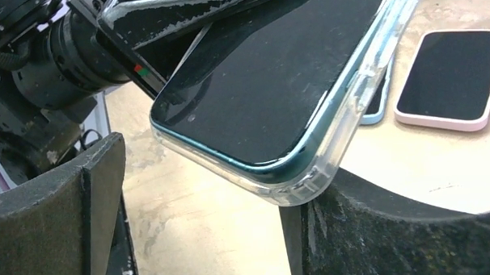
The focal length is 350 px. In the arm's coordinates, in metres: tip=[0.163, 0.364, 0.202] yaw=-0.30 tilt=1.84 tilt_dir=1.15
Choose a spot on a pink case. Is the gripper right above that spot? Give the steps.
Pink case: pixel (436, 122)
Going straight down, the gripper lands at: (197, 139)
Error right in the picture ≈ 0.163 m
Error up in the picture ≈ 0.139 m
Picture right, in the arm's axes = (cos(yaw), sin(yaw)) = (cos(-0.30), sin(-0.30)) = (0.955, -0.296)
Picture up, in the arm's axes = (-sin(yaw), cos(yaw)) = (0.296, 0.955)
Move = error right × picture right + error up × picture up = 0.163 × (0.955, -0.296) + 0.139 × (0.296, 0.955) = (0.197, 0.084) m
Goal = tip + move = (0.163, 0.364) + (0.197, 0.084) = (0.360, 0.448) m
Distance to move = √(0.197² + 0.084²) = 0.214 m
Lined up (within 0.02 m)? 0.214 ≥ 0.02, so no
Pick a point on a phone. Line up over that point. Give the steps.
Phone: pixel (448, 89)
Going straight down, the gripper lands at: (197, 139)
Error right in the picture ≈ 0.193 m
Error up in the picture ≈ 0.173 m
Picture right, in the arm's axes = (cos(yaw), sin(yaw)) = (cos(-0.30), sin(-0.30)) = (0.955, -0.296)
Picture up, in the arm's axes = (-sin(yaw), cos(yaw)) = (0.296, 0.955)
Move = error right × picture right + error up × picture up = 0.193 × (0.955, -0.296) + 0.173 × (0.296, 0.955) = (0.236, 0.108) m
Goal = tip + move = (0.163, 0.364) + (0.236, 0.108) = (0.399, 0.472) m
Distance to move = √(0.236² + 0.108²) = 0.260 m
Lined up already (within 0.02 m)? 0.260 ≥ 0.02, so no
